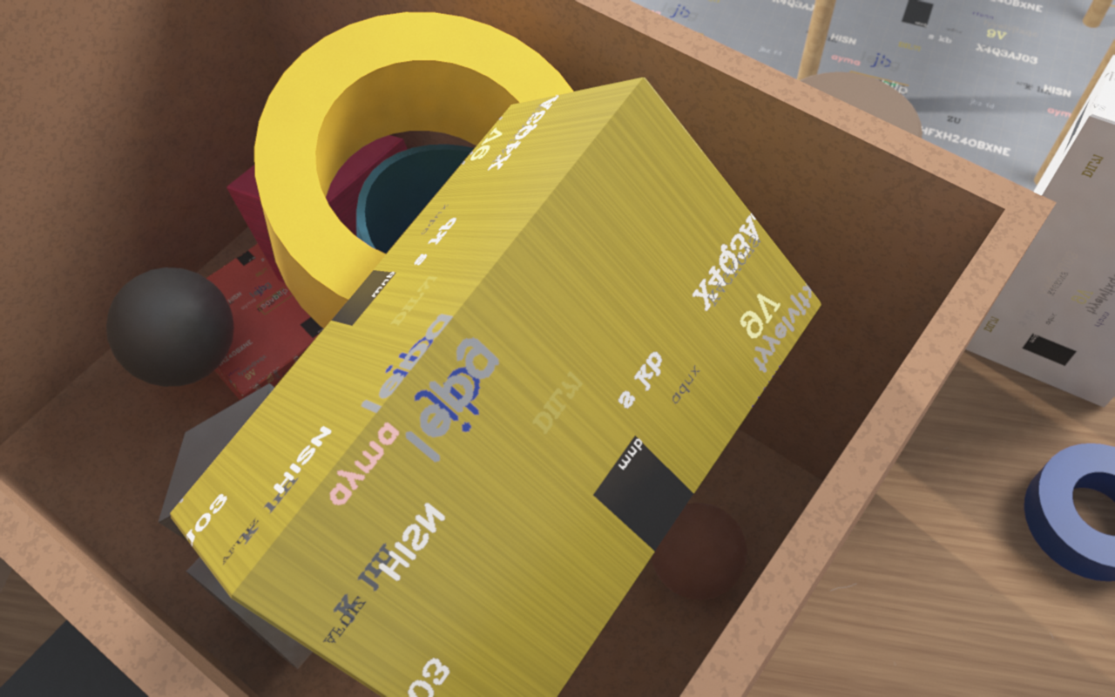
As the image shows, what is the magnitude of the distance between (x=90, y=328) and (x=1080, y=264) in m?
0.482

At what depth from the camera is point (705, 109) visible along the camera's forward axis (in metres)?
0.349

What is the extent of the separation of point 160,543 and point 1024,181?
4.566ft

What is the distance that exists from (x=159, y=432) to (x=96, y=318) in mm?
69

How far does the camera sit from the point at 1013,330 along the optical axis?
497 mm

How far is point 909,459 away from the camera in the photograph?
0.495m

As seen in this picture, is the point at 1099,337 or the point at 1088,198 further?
the point at 1099,337

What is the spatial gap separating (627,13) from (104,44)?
0.242 metres

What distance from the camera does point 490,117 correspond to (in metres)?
0.367

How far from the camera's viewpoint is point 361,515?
0.226 m

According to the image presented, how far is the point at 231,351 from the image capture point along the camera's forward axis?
50.1 cm

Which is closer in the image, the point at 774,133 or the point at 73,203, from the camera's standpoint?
the point at 774,133

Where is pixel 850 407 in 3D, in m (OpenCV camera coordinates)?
(0.125, 0.025, 0.426)

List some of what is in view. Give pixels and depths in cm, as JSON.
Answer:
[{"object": "ball", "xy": [170, 327], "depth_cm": 44.9}]

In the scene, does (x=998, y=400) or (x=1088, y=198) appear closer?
(x=1088, y=198)

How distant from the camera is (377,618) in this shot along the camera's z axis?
0.231 meters

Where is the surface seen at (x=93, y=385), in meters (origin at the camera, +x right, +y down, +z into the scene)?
(-0.245, 0.020, 0.527)

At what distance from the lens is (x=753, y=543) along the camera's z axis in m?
0.472
